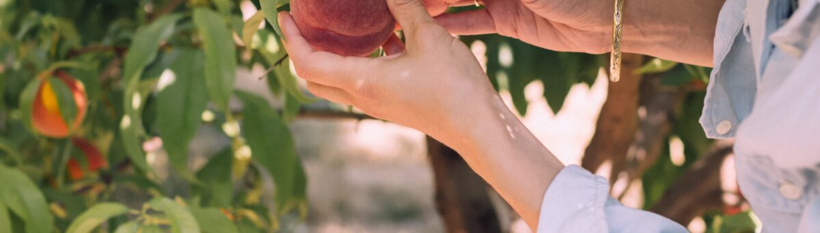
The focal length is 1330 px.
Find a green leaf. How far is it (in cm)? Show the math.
Position in the image: (132, 85)
Endpoints: (131, 160), (152, 22)
Span in the image = sqrt((152 - 131)^2 + (160 - 22)^2) = 140 px
Actual span ≈ 12.3 cm
Distance = focal length * actual span / span in the image = 1330 * 12.3 / 140 = 116.9 cm
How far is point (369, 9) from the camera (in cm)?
90.8
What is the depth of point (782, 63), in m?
0.807
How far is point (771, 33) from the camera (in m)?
0.813
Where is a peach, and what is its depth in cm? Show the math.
Position in the image: (52, 107)
Endpoints: (41, 134), (74, 78)
Span in the image = sqrt((74 - 41)^2 + (134 - 78)^2) = 65 px
Actual span ≈ 6.6 cm
Distance = focal length * actual span / span in the image = 1330 * 6.6 / 65 = 135.0 cm
